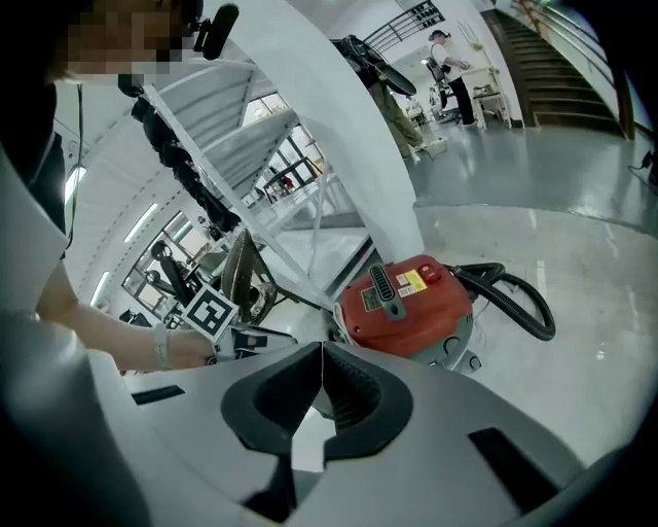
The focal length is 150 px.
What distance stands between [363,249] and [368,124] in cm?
66.5

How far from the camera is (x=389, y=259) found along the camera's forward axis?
88.9 centimetres

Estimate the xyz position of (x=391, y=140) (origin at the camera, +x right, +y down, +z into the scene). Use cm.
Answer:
(28.2, -56.1, 55.2)

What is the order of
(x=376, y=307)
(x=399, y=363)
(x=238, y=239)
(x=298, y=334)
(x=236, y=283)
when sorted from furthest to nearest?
(x=298, y=334) > (x=238, y=239) > (x=236, y=283) > (x=376, y=307) > (x=399, y=363)

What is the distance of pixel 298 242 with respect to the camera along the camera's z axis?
60.60 inches

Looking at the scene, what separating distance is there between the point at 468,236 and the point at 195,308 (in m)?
0.95

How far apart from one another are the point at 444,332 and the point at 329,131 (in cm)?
74.0

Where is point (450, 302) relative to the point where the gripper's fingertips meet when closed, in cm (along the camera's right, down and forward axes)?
(23.4, 1.2, 13.3)

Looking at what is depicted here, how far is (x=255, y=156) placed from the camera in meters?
0.86

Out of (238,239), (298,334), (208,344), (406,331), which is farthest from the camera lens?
(298,334)

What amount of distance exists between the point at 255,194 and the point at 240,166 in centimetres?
329.1

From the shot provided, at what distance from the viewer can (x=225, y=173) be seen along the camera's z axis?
76.5 cm

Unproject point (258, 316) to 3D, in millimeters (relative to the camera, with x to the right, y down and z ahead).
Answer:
(-288, 207, 601)

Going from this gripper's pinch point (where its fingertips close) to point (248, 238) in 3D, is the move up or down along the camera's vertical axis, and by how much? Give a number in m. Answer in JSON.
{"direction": "up", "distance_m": 0.169}

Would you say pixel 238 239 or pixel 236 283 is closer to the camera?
pixel 236 283

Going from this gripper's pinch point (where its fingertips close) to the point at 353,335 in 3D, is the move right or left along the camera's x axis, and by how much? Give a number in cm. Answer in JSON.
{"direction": "right", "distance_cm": 5.6}

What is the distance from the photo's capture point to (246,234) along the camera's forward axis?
59.3cm

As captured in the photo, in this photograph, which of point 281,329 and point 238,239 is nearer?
point 238,239

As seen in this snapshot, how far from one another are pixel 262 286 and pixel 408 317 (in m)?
0.69

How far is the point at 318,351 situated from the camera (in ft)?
0.31

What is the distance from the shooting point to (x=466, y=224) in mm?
552

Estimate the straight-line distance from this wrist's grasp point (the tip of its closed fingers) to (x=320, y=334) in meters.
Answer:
0.78

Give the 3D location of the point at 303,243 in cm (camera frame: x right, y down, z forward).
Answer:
(-22.6, -21.9, 144.1)

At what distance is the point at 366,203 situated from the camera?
0.69 metres

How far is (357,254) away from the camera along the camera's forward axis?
3.117 feet

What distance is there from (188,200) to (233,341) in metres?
4.53

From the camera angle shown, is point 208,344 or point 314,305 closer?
point 208,344
